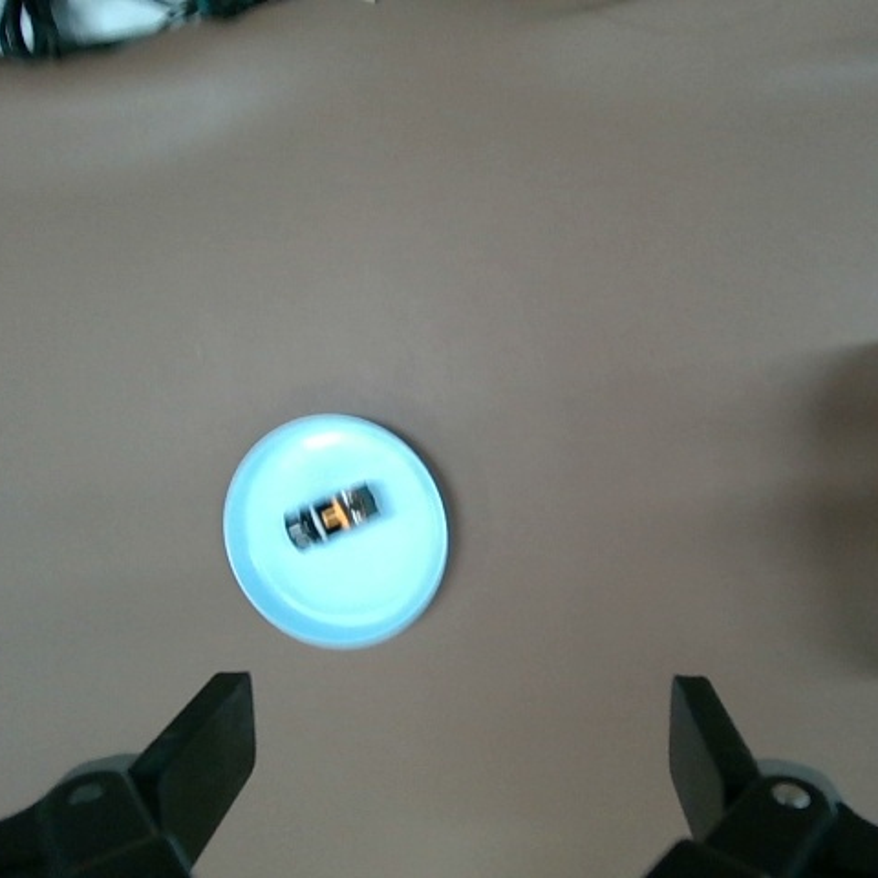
I need the width of the light blue plate. I need it in m. Return JSON. -> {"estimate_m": 0.183}
What's the depth to the light blue plate? I need it in m. Return JSON. -> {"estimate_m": 0.583}
